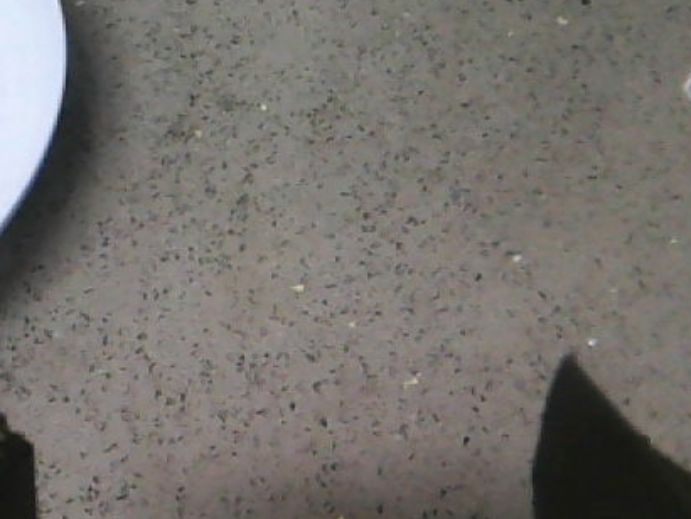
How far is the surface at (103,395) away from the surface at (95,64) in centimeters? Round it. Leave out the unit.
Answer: 12
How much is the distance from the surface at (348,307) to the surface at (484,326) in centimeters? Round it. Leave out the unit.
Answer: 4
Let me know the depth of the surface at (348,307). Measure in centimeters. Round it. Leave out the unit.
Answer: 26
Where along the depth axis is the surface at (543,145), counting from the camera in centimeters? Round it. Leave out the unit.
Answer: 30
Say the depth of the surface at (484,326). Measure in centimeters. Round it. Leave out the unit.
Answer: 27
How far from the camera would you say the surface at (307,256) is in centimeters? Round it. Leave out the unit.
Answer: 27
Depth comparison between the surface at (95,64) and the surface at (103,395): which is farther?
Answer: surface at (95,64)
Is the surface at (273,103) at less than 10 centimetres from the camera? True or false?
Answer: false
